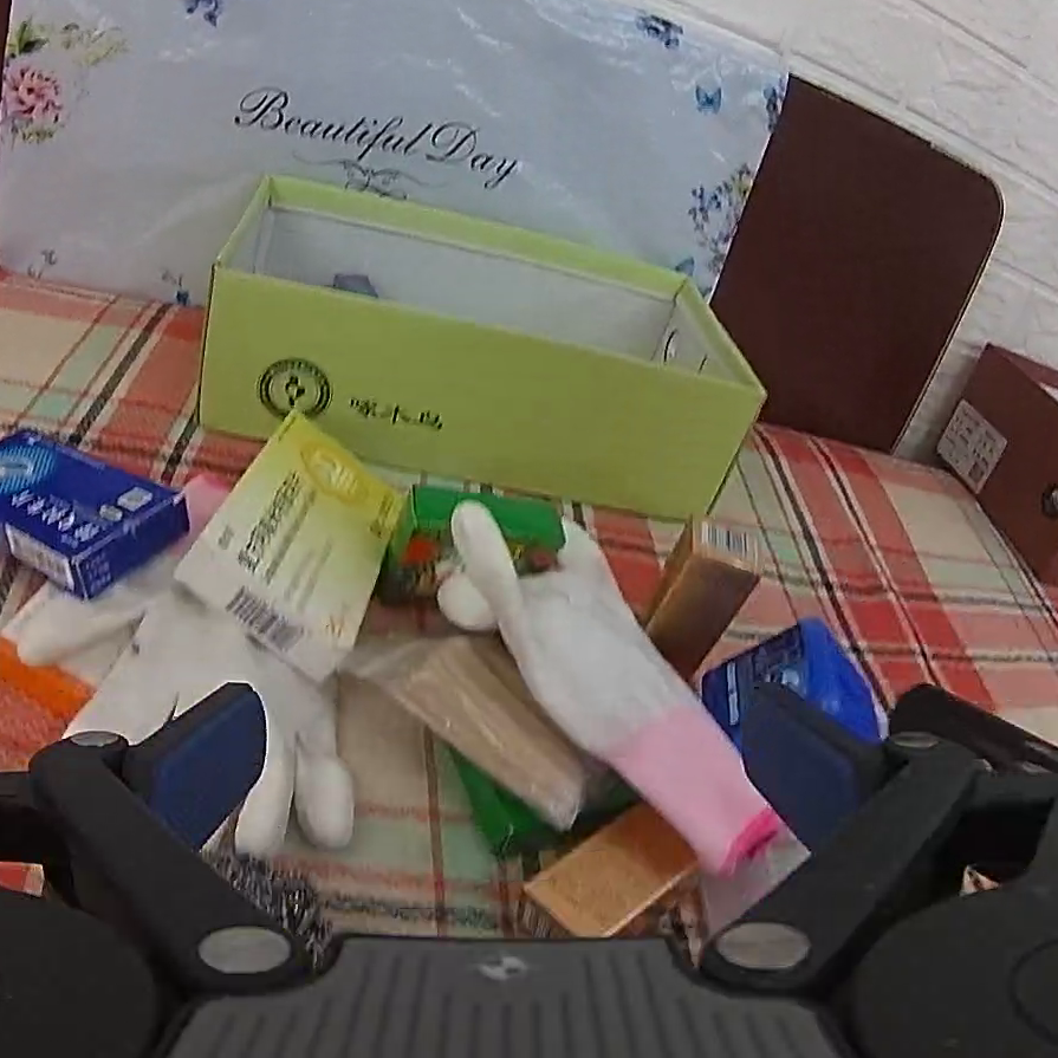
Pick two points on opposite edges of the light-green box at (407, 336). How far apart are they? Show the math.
Physical size ≈ 27.1 cm
Edges: (211, 294), (758, 411)
Size in the image = √((758 - 211)² + (411 - 294)²) = 559 px
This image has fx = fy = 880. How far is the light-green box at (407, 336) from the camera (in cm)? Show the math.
Distance = focal length × physical size / size in the image = 880 × 27.1 / 559 = 42.7 cm
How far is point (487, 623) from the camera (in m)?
0.320
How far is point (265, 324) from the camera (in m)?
0.385
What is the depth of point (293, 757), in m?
0.267
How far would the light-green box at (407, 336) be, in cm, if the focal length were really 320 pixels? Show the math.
Distance = focal length × physical size / size in the image = 320 × 27.1 / 559 = 15.5 cm
